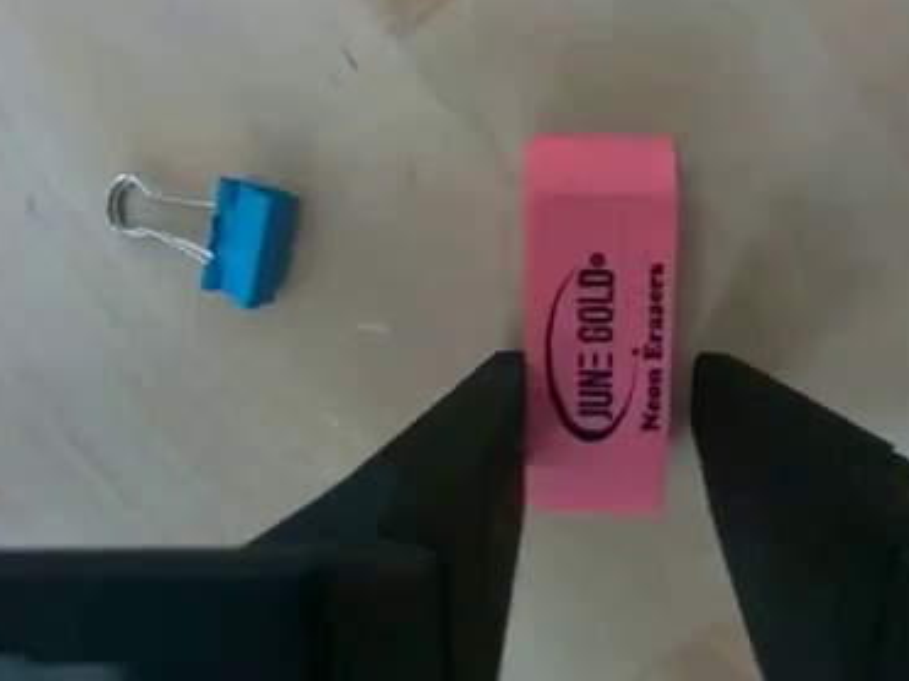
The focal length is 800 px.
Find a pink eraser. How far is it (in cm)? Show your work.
Pixel: (603, 300)
Opposite edges: (600, 135), (600, 510)
Size in the image = 510 - 135 = 375 px
Physical size: about 5.1 cm
Distance = focal length * physical size / size in the image = 800 * 5.1 / 375 = 10.9 cm
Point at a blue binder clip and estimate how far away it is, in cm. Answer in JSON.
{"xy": [216, 238], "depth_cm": 10.6}
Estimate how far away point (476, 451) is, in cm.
7.4
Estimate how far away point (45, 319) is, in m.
0.114
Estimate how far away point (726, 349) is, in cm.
11.2
